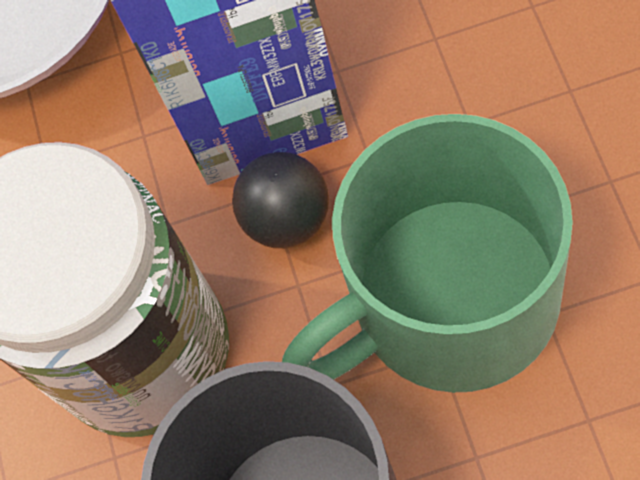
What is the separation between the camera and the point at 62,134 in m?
0.549

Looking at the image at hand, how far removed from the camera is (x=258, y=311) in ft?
1.658

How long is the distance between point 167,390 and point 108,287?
0.269 feet

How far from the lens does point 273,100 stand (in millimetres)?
483

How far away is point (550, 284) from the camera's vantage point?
16.25 inches

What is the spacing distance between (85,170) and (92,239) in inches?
0.98

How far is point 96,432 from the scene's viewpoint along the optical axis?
1.623 ft

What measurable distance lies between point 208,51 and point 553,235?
0.479ft

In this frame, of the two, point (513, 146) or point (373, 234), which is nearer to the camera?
point (513, 146)

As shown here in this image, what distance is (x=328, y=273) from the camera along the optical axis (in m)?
0.507

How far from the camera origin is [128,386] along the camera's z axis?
42.7cm

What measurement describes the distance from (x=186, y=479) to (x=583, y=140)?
0.724 feet

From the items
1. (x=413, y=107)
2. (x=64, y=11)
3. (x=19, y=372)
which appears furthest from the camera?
(x=64, y=11)

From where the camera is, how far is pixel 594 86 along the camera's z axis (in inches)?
20.61

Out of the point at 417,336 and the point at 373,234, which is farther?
the point at 373,234

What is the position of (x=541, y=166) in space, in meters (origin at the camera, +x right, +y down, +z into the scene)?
(0.079, -0.026, 0.433)

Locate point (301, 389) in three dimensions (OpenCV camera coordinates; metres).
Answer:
(-0.006, 0.050, 0.409)
